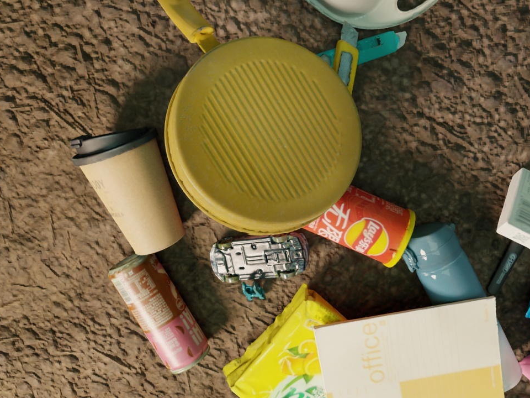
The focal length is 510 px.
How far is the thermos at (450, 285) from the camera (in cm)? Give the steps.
Edge pixels: (427, 223), (506, 391)
Real size parallel to the image plane ≈ 22.3 cm
Size in pixels = √((506 − 427)² + (391 − 223)²) = 186 px
Depth = focal length × real size ÷ size in pixels = 510 × 22.3 ÷ 186 = 61.1 cm
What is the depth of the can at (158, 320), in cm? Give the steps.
Edge pixels: (126, 257), (194, 365)
Real size parallel to the image plane ≈ 15.4 cm
Size in pixels = √((194 − 126)² + (365 − 257)²) = 128 px
Depth = focal length × real size ÷ size in pixels = 510 × 15.4 ÷ 128 = 61.4 cm
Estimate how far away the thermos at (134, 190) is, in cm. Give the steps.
Edge pixels: (109, 133), (144, 255)
Real size parallel to the image plane ≈ 14.2 cm
Size in pixels = √((144 − 109)² + (255 − 133)²) = 127 px
Depth = focal length × real size ÷ size in pixels = 510 × 14.2 ÷ 127 = 57.0 cm
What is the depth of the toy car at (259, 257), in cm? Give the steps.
Edge pixels: (210, 261), (308, 254)
Real size parallel to the image plane ≈ 11.8 cm
Size in pixels = √((308 − 210)² + (261 − 254)²) = 98 px
Depth = focal length × real size ÷ size in pixels = 510 × 11.8 ÷ 98 = 61.4 cm
